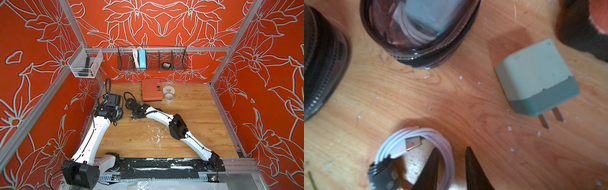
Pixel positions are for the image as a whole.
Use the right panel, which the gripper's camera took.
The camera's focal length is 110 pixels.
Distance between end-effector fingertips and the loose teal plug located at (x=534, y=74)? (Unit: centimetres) about 9.5 centimeters
